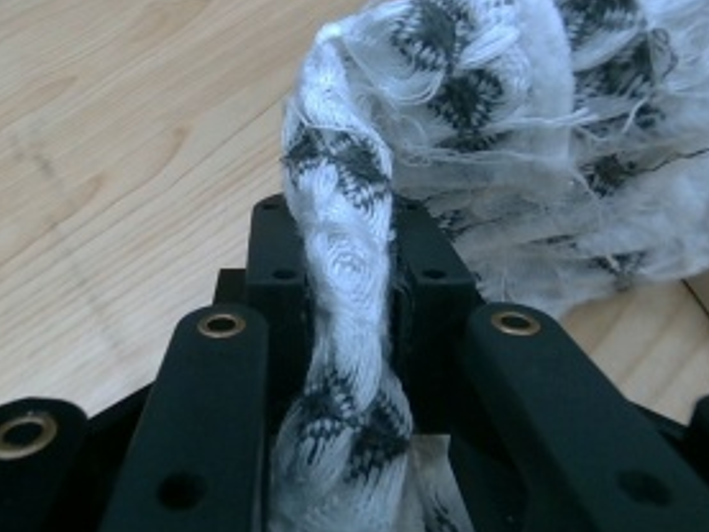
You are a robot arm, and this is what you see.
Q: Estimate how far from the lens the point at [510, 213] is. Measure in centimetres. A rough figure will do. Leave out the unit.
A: 11
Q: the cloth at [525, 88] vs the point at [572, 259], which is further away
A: point at [572, 259]
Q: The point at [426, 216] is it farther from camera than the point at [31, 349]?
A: no
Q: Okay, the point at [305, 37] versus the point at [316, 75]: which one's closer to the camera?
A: point at [316, 75]
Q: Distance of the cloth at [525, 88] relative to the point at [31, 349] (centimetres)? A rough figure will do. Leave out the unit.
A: 14
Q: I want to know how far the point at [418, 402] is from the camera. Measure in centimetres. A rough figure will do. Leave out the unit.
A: 9
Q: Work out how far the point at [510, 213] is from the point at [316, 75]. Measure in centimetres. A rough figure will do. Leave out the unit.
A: 4
